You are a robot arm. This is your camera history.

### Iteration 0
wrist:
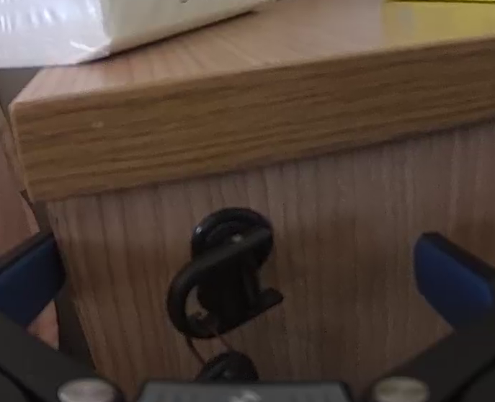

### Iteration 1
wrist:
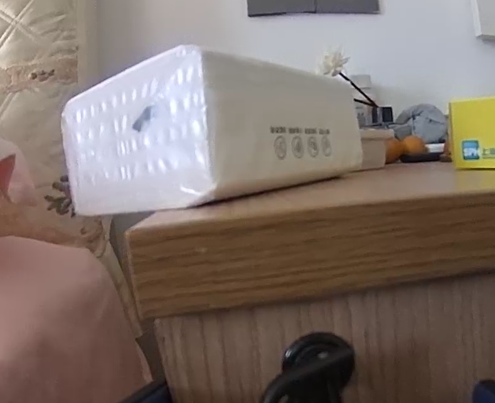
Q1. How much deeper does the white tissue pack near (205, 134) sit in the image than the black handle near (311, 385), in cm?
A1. approx. 4.4 cm

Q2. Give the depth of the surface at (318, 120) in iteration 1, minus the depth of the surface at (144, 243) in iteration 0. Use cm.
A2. 8.2 cm

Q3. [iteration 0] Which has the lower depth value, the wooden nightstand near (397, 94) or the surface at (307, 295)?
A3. the wooden nightstand near (397, 94)

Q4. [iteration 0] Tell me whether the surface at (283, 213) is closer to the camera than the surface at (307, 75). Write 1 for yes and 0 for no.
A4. 0

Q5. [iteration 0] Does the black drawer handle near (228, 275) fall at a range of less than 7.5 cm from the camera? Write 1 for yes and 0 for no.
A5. 0

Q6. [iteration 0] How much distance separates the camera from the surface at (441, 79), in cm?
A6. approx. 13.3 cm

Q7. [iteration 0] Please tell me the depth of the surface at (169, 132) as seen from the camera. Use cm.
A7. approx. 12.2 cm

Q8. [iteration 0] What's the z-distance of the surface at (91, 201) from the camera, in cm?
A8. approx. 13.1 cm

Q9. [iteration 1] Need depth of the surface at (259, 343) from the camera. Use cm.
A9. approx. 12.9 cm

